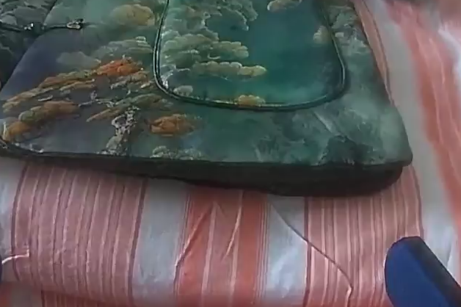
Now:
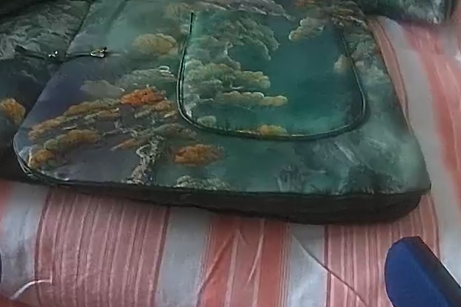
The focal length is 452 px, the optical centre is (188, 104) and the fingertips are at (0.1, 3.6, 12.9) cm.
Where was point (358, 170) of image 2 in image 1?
[338, 141]
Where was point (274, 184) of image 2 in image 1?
[252, 154]
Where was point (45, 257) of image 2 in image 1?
[21, 232]
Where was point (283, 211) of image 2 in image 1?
[261, 181]
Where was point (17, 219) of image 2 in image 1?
out of view
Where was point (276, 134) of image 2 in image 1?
[254, 104]
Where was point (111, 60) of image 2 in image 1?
[87, 32]
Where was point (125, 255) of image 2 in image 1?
[101, 228]
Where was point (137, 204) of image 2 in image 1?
[113, 176]
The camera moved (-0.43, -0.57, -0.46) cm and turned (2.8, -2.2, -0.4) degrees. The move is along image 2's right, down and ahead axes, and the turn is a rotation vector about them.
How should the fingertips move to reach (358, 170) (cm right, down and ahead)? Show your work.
Match in image 1: (338, 141)
Lens distortion: too large to triangulate
Depth by eye ≈ 27.3 cm
Right of the camera ≈ 10.9 cm
Down from the camera ≈ 4.2 cm
Offset = (right, down, depth) − fingertips = (10.9, 4.2, 27.3) − (0.1, 3.6, 12.9) = (10.8, 0.6, 14.4) cm
Between the fingers? no
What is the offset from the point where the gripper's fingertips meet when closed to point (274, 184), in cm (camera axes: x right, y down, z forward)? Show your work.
Match in image 1: (252, 154)
Lens distortion: small
Without the rotation = (252, 154) rotated by (-2.8, 2.2, 0.4) degrees = (270, 177)
Shift in y = 177 − 184 = -7 px, too small to triangulate
Depth by eye ≈ 27.0 cm
Right of the camera ≈ 5.3 cm
Down from the camera ≈ 4.9 cm
Offset = (right, down, depth) − fingertips = (5.3, 4.9, 27.0) − (0.1, 3.6, 12.9) = (5.2, 1.3, 14.1) cm
Between the fingers? no
